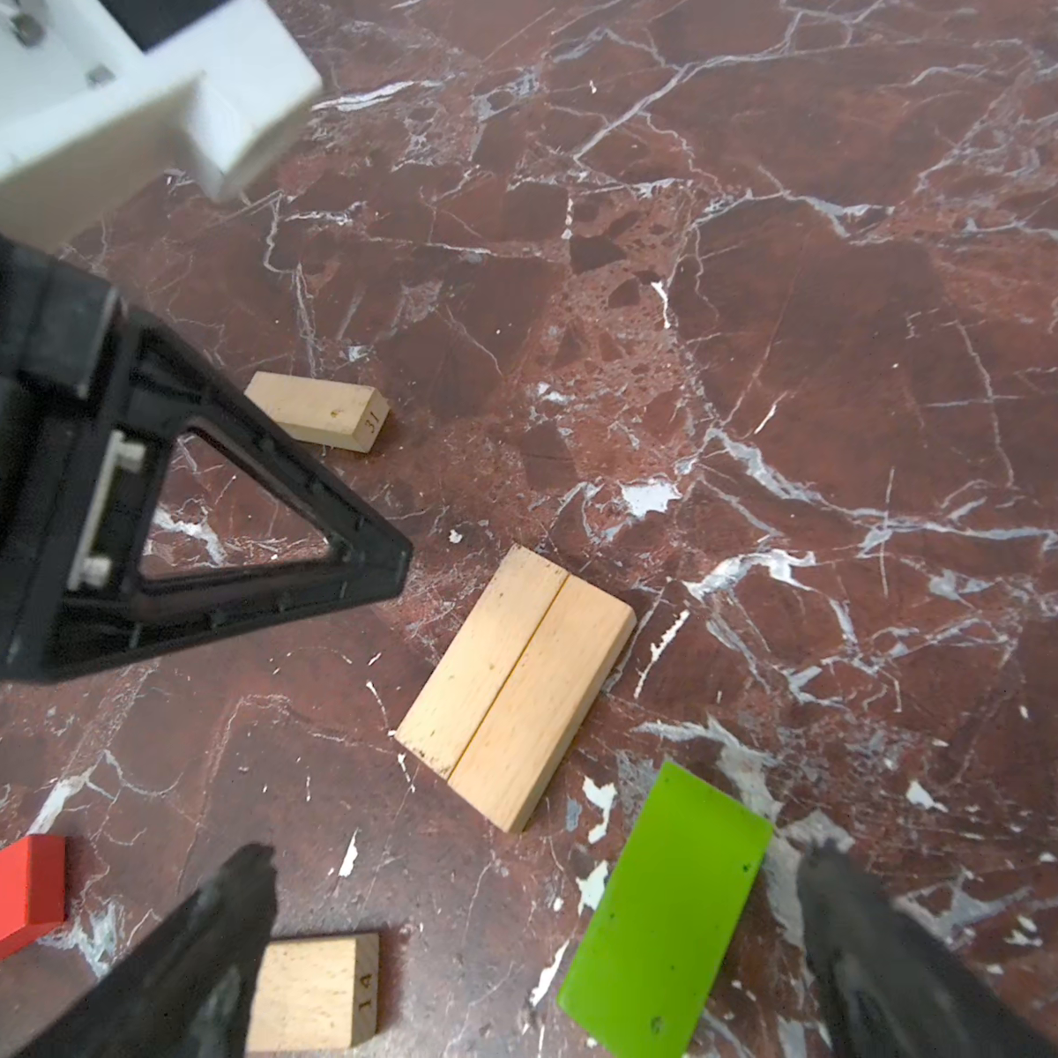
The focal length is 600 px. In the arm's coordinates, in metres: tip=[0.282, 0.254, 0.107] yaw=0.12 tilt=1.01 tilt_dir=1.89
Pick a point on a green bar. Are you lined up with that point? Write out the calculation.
Green bar: at (649, 957)
Going straight down, the gripper lands at: (603, 878)
Error right in the image: about 0.010 m
Error up in the image: about -0.015 m
Image right, in the arm's axes = (cos(yaw), sin(yaw)) = (cos(0.12), sin(0.12)) = (0.993, 0.120)
Image up, in the arm's axes = (-sin(yaw), cos(yaw)) = (-0.120, 0.993)
Move = error right * image right + error up * image up = 0.010 * (0.993, 0.120) + (-0.015) * (-0.120, 0.993) = (0.012, -0.014) m
Goal = tip + move = (0.282, 0.254) + (0.012, -0.014) = (0.294, 0.240) m
Length of the move = sqrt(0.012^2 + (-0.014)^2) = 0.018 m
Lined up (within 0.02 m)? 0.018 < 0.02, so yes
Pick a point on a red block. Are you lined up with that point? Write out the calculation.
Red block: at (14, 887)
Going straight down, the gripper lands at: (603, 878)
Error right in the image: about -0.218 m
Error up in the image: about -0.001 m
Image right, in the arm's axes = (cos(yaw), sin(yaw)) = (cos(0.12), sin(0.12)) = (0.993, 0.120)
Image up, in the arm's axes = (-sin(yaw), cos(yaw)) = (-0.120, 0.993)
Move = error right * image right + error up * image up = -0.218 * (0.993, 0.120) + (-0.001) * (-0.120, 0.993) = (-0.216, -0.027) m
Goal = tip + move = (0.282, 0.254) + (-0.216, -0.027) = (0.066, 0.227) m
Length of the move = sqrt((-0.216)^2 + (-0.027)^2) = 0.218 m
Lined up (within 0.02 m)? 0.218 >= 0.02, so no
